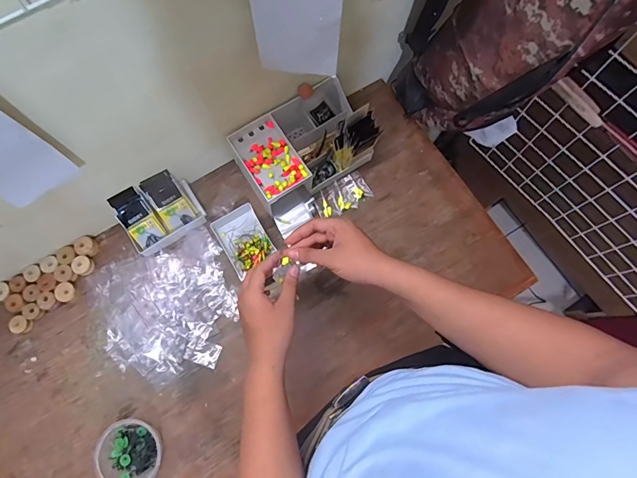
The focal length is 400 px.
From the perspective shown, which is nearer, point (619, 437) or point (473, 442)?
point (619, 437)

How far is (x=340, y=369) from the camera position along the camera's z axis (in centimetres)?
70.3

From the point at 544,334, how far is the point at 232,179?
0.563 m

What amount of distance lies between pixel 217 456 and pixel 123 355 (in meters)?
0.235

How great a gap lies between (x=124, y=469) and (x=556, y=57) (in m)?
0.820

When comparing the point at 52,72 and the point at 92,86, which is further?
the point at 92,86

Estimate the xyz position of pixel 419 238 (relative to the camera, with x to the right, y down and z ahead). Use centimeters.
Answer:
(18.4, -0.1, 76.6)

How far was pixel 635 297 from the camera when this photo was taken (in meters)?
0.997

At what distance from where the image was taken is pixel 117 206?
67.8 centimetres

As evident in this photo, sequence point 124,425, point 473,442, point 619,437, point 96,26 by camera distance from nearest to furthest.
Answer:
point 619,437, point 473,442, point 96,26, point 124,425

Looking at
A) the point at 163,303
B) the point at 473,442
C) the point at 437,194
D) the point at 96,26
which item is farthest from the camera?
the point at 437,194

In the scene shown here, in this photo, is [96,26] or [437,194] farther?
[437,194]

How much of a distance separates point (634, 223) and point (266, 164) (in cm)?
75.9

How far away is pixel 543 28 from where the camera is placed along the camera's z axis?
49.1 centimetres

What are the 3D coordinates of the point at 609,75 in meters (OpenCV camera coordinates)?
(0.482, -0.272, 0.715)

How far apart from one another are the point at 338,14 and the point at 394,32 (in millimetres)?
387

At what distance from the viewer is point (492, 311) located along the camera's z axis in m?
0.457

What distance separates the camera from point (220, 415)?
672 mm

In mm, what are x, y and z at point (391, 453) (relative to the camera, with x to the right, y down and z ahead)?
(59, 177, 340)

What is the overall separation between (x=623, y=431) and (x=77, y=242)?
77.8 cm

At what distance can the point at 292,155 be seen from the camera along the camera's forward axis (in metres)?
0.700

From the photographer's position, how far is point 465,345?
47.9 centimetres

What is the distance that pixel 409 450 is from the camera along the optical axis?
32.7 centimetres
